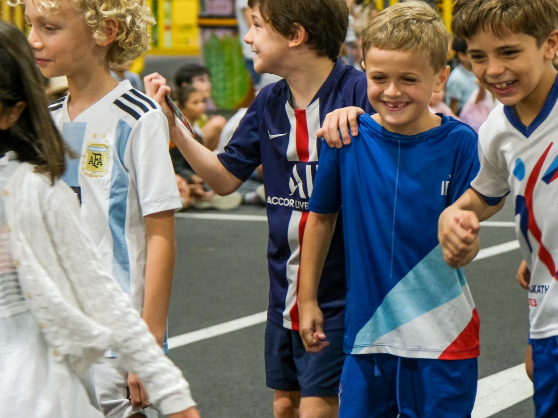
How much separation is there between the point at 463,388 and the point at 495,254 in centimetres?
518

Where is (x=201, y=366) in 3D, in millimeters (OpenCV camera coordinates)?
(-388, 788, 6101)

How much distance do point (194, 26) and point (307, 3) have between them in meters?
17.4

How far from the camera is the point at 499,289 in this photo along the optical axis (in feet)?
24.7

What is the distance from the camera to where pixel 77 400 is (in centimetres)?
267

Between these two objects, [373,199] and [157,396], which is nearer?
[157,396]

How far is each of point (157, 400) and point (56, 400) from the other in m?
0.21

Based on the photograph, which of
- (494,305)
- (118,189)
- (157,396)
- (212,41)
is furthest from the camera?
(212,41)

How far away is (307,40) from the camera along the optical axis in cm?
383

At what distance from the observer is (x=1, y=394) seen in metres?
2.55

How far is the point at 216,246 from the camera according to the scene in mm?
9105

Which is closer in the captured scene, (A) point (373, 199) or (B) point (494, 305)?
(A) point (373, 199)

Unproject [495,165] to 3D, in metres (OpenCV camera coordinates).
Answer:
(0.61, -0.12, 3.37)

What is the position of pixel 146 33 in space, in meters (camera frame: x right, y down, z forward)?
(-0.40, -0.53, 3.63)

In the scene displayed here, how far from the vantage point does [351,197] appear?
11.6 feet

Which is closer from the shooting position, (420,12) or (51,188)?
(51,188)

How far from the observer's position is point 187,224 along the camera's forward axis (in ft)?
33.0

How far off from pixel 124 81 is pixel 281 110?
0.59 m

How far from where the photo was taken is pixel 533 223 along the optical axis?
333 centimetres

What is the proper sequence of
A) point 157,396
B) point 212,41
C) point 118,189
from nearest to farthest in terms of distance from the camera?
point 157,396 → point 118,189 → point 212,41

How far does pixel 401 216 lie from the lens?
3.49 m

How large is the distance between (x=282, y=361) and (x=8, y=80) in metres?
1.58

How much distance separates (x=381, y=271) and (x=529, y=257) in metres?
0.43
